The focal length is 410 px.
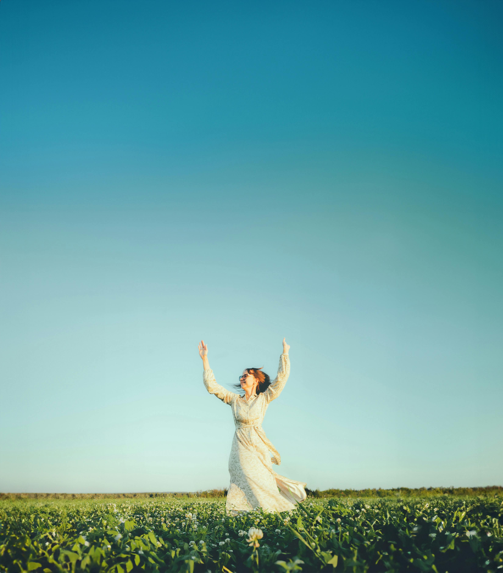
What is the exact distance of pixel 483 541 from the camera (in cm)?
273

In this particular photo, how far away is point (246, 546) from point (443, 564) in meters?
1.41

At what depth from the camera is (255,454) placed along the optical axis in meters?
8.64

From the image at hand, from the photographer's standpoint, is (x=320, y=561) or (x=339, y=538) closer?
(x=320, y=561)

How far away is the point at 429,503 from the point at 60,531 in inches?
238

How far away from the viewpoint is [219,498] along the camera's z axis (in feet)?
49.6

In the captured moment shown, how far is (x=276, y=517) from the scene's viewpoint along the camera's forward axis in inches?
168

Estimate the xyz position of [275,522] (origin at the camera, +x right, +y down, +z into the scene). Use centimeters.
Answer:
(24, 235, 407)

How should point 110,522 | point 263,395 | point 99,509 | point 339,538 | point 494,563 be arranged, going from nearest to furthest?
point 494,563
point 339,538
point 110,522
point 99,509
point 263,395

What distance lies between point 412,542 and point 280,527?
1.40 metres

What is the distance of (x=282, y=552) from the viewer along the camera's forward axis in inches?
112

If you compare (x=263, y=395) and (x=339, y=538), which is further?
(x=263, y=395)

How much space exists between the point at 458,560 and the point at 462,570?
0.33 feet

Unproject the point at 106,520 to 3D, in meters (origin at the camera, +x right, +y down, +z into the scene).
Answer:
(-1.41, 2.27, 3.97)

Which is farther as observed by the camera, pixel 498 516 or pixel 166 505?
pixel 166 505

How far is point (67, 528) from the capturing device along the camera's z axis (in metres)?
3.52

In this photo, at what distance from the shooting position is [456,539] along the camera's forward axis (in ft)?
9.32

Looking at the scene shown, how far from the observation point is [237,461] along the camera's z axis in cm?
862

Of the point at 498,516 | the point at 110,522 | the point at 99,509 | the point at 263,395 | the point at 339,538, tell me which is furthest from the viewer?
the point at 263,395

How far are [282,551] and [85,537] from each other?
145 centimetres

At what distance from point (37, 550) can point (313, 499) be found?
1011 cm

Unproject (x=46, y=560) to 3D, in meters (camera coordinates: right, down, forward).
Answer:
(-1.26, 1.69, 2.52)

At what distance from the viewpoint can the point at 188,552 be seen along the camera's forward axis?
2.82m
